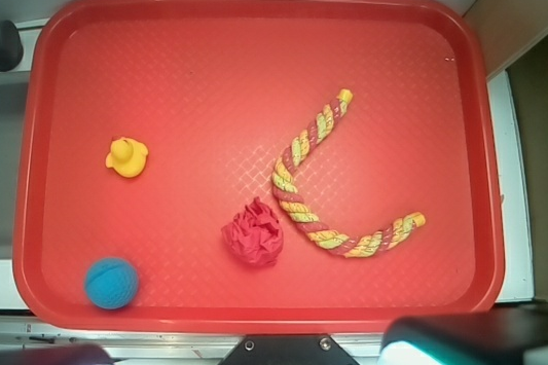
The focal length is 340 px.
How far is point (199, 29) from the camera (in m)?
0.300
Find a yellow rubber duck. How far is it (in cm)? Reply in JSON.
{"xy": [125, 156], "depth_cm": 27.3}
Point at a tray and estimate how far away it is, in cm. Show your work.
Location: (251, 21)
Opposite edges: (21, 163), (496, 163)
Apparent size = 496 - 21 = 475 px
Actual size ~ 41.2 cm
Depth = focal length * actual size / apparent size = 340 * 41.2 / 475 = 29.5 cm
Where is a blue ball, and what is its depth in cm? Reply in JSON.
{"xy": [111, 283], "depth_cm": 24.7}
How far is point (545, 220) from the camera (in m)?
0.286
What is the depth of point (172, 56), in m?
0.298
